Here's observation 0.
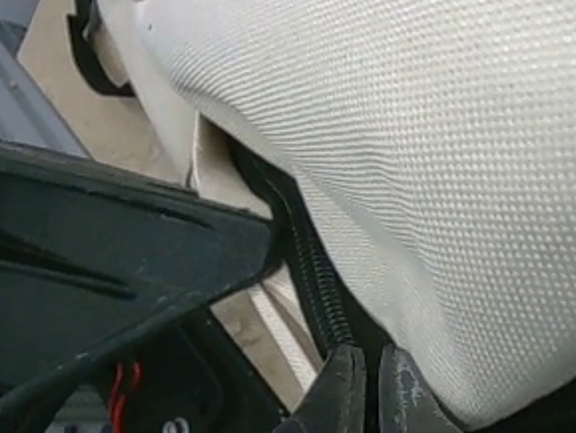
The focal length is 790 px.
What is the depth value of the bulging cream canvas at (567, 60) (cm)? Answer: 10.9
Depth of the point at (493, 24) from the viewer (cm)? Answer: 11.9
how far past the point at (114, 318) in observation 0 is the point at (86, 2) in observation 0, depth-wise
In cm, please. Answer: 32.4
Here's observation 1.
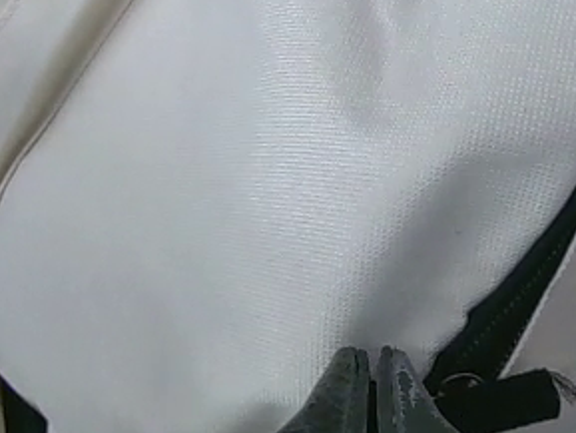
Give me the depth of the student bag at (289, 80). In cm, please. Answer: 16.3
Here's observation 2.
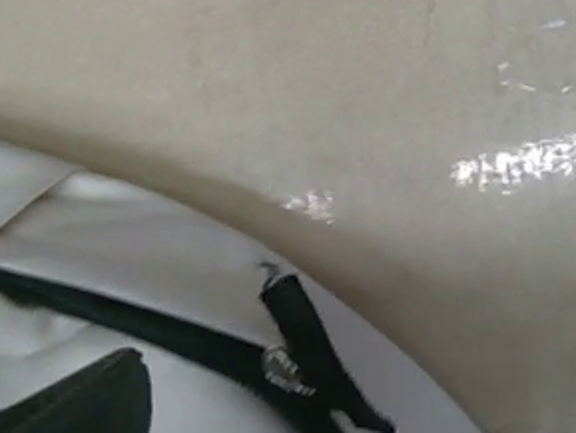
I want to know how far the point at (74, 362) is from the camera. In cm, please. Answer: 20.6
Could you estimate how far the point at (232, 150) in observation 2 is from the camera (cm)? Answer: 29.1
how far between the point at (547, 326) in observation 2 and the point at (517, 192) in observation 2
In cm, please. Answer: 4.6
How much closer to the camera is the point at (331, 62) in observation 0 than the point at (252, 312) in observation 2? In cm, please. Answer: 4.7
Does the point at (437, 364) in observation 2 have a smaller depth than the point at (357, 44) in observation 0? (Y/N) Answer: N
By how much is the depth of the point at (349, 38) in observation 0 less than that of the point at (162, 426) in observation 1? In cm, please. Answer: 4.4
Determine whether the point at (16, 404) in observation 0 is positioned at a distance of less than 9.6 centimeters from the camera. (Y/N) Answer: N
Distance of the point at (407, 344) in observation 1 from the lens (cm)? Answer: 14.9
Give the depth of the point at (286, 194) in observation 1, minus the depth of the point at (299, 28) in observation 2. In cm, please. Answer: -12.2
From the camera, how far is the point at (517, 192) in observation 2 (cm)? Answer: 25.5
